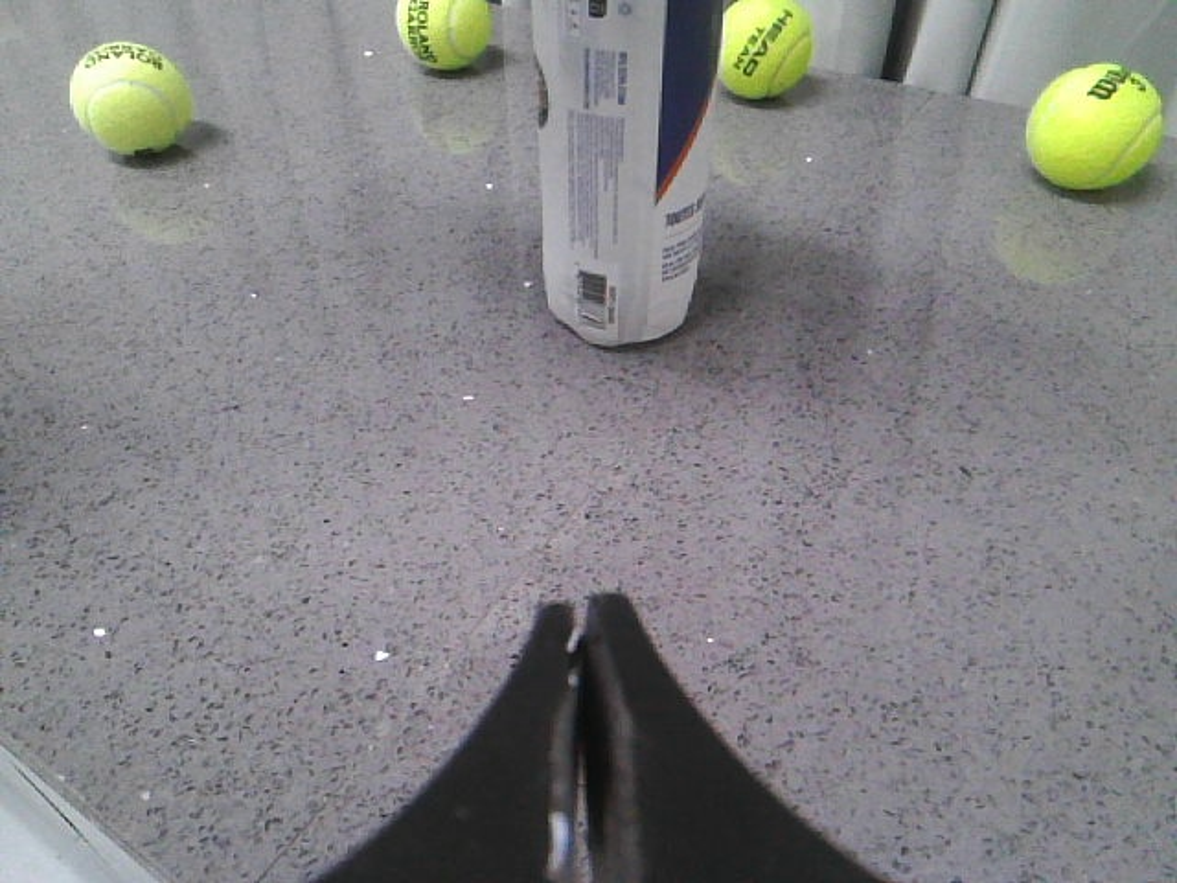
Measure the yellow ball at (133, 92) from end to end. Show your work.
True size ≈ 6.4 cm
Edge pixels: (96, 137), (164, 57)
Apparent size = √((164 - 96)² + (137 - 57)²) = 105 px
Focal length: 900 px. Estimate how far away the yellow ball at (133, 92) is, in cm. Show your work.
Distance = focal length · true size / apparent size = 900 · 6.4 / 105 = 54.9 cm
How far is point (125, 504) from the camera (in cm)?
36.4
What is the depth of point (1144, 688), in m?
0.29
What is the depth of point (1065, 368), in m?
0.41
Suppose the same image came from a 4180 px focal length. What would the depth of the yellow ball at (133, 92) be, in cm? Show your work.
Distance = focal length · true size / apparent size = 4180 · 6.4 / 105 = 254.8 cm
